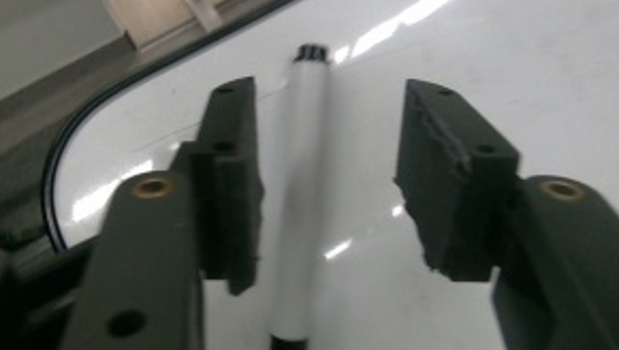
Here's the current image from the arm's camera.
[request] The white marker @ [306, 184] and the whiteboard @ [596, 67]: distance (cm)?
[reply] Around 10.2 cm, point to point.
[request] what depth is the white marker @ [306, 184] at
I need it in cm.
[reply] The white marker @ [306, 184] sits about 12.3 cm away.
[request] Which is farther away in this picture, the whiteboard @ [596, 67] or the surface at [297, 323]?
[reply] The more distant is the whiteboard @ [596, 67].
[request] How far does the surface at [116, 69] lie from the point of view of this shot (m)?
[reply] Its depth is about 1.460 m.
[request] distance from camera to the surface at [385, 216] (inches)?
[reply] Estimated at 5.2 in.
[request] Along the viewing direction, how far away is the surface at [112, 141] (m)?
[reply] About 0.118 m from the camera.
